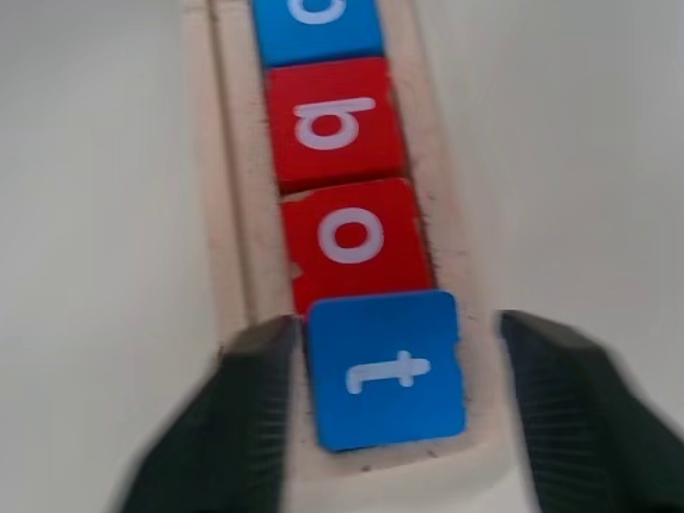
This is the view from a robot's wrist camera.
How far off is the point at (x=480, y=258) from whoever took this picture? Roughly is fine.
Around 13 cm
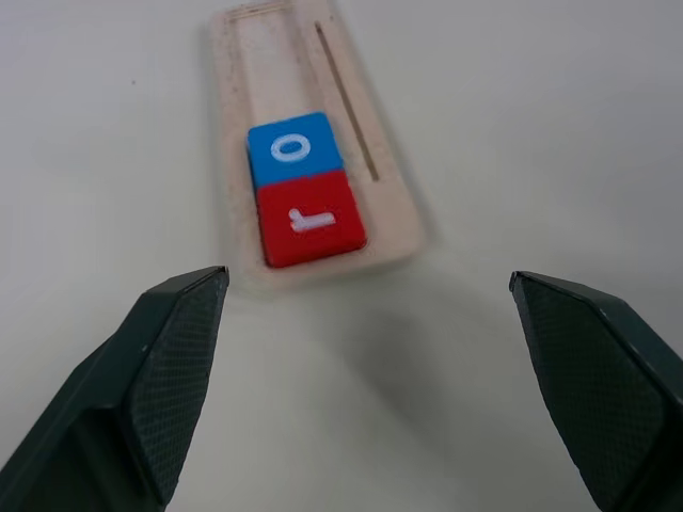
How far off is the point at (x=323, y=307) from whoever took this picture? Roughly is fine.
Around 13 cm
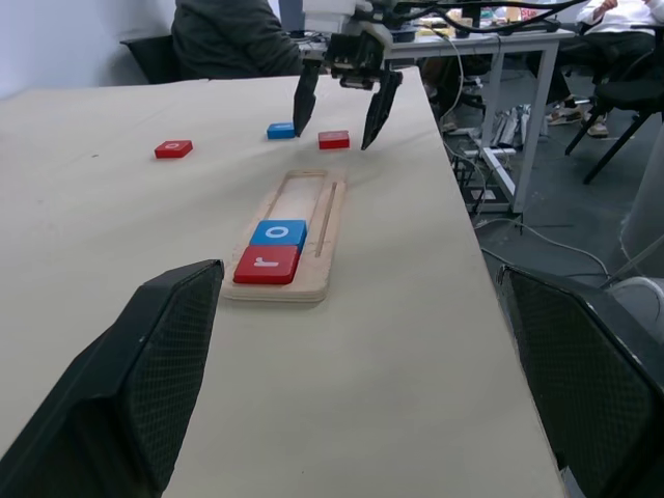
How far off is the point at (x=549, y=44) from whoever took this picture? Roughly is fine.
Around 123 cm
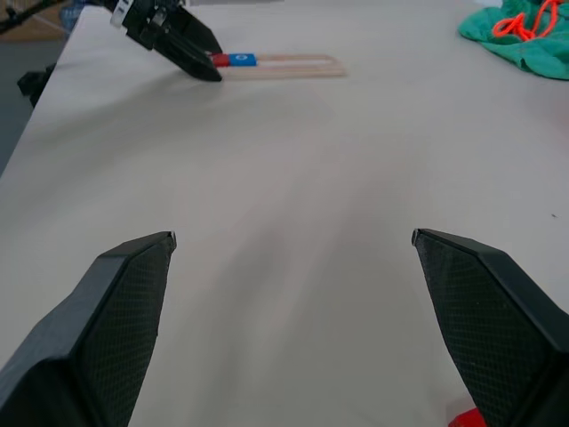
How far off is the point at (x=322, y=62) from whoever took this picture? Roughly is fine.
Around 39 cm
